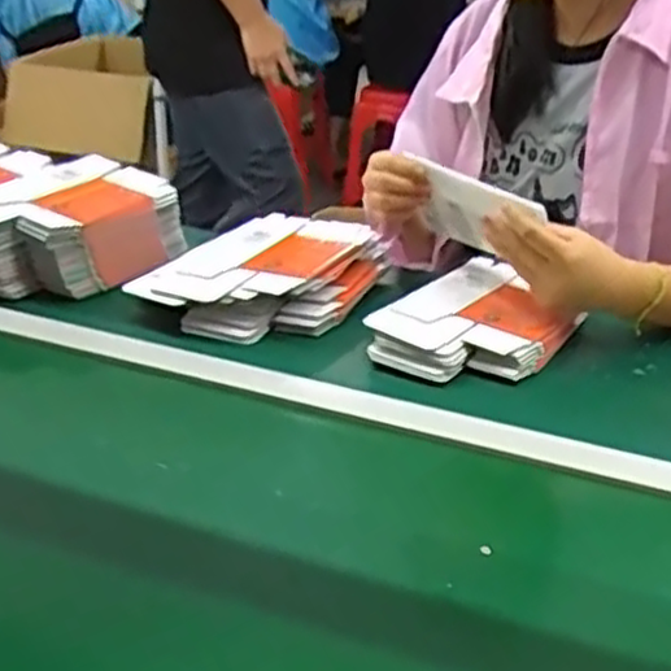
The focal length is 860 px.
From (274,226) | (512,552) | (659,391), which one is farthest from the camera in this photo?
(274,226)

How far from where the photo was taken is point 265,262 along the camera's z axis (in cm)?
89.7

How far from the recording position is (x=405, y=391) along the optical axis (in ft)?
2.545

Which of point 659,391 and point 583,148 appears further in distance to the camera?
point 583,148

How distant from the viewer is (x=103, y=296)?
931 mm

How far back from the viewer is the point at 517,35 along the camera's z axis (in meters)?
0.978

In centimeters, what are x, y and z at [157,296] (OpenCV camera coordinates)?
(-17.3, -3.4, 87.2)

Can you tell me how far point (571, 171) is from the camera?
37.88 inches

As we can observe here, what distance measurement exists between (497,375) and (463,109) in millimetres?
374

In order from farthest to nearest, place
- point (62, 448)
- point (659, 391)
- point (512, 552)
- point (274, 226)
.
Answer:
point (274, 226)
point (62, 448)
point (659, 391)
point (512, 552)

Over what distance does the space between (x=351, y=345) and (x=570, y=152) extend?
0.336 m

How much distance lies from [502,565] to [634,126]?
518 mm

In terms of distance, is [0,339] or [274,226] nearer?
[0,339]

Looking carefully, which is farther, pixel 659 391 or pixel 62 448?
pixel 62 448

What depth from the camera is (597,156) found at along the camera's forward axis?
3.019 feet

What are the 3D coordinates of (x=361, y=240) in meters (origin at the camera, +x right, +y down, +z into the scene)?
(0.029, -0.098, 0.961)

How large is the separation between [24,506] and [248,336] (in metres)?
0.317

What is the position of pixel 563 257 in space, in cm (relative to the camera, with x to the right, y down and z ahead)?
(19.8, -6.5, 76.1)

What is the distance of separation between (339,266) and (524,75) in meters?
0.298

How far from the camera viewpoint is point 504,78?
3.294 ft

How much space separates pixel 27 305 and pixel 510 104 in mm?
568

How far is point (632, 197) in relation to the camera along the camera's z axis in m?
0.914

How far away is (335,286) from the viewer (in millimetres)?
900
